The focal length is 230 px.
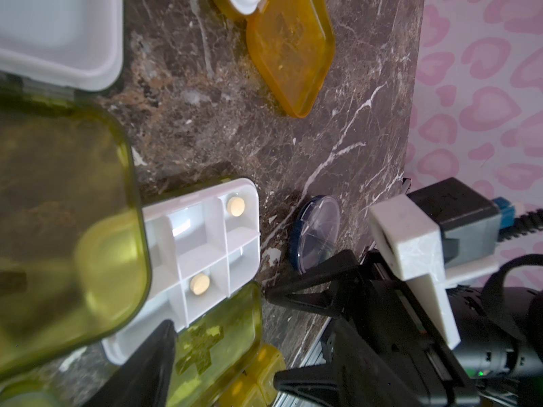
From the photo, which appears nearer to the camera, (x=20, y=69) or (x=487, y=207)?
(x=20, y=69)

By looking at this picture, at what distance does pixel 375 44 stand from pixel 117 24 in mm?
276

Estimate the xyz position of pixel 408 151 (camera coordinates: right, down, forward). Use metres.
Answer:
(0.315, -0.114, 0.559)

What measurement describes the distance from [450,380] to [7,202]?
0.212 metres

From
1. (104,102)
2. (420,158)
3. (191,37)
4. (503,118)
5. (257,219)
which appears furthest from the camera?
(420,158)

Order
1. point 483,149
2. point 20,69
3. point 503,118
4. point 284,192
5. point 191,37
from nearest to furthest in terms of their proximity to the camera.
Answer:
point 20,69 < point 191,37 < point 284,192 < point 503,118 < point 483,149

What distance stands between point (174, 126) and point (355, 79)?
0.210 m

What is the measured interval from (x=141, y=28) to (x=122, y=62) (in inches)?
0.61

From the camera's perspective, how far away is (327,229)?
222 mm

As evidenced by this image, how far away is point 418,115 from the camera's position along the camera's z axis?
0.512 meters

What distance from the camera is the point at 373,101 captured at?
0.294m

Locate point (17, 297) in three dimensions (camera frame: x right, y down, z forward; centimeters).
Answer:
(-8.9, 3.1, 7.2)

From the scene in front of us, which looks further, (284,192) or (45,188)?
(284,192)

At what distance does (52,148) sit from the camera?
7.2 cm

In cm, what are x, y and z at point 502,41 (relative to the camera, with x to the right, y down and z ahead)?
(36.5, -24.2, 39.6)

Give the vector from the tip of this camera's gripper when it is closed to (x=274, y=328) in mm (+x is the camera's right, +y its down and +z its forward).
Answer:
(10, 64, 129)

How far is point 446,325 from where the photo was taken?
0.449 ft

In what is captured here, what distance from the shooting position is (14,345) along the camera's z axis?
0.244 ft

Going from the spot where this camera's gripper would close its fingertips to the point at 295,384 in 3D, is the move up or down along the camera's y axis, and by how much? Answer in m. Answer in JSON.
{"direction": "down", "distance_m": 0.056}

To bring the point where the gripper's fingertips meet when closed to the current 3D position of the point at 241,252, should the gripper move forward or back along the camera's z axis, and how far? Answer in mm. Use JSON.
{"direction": "forward", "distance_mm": 55}

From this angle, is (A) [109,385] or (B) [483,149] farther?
(B) [483,149]

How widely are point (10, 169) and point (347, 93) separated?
0.822ft

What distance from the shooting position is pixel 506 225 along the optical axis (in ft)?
0.395

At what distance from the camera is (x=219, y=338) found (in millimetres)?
162

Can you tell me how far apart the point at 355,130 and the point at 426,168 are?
384 mm

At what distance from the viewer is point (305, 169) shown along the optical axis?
8.10 inches

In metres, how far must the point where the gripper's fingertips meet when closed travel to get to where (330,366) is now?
0.074
